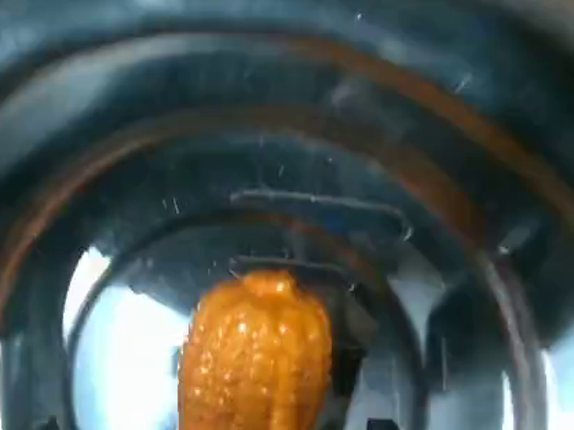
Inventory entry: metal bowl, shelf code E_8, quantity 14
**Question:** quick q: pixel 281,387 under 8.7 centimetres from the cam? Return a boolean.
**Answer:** false

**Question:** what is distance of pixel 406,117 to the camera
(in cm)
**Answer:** 17.6 centimetres

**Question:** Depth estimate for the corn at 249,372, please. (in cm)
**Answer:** 15.1 centimetres

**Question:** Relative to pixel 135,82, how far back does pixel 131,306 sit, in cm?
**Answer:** 2.9 centimetres

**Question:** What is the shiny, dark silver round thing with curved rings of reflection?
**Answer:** A metal bowl or pan

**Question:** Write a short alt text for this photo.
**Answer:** A glossy orange toy-like object with a bumpy surface sits inside a reflective metal bowl or pan.

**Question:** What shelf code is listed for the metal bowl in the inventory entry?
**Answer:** The shelf code listed for the metal bowl is E_8.

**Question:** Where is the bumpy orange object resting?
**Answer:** It is resting in a shiny, round metal vessel.

